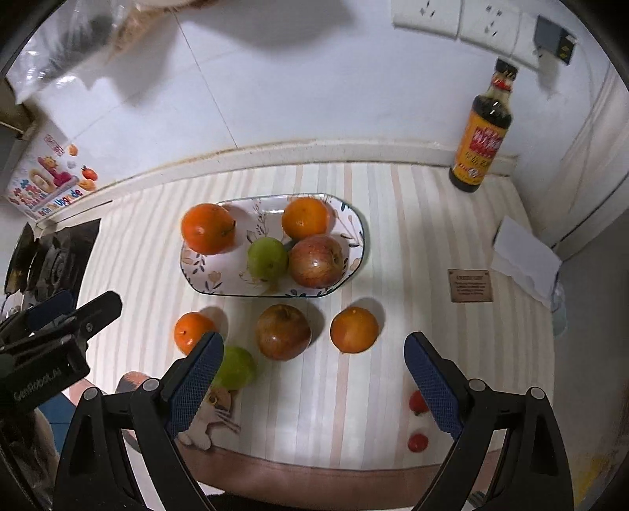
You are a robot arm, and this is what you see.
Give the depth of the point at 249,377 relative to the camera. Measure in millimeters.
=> 261 mm
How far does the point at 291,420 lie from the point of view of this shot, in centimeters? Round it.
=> 26 cm
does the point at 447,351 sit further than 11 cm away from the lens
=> yes
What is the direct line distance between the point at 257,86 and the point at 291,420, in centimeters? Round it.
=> 45 cm
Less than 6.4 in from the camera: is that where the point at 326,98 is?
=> no
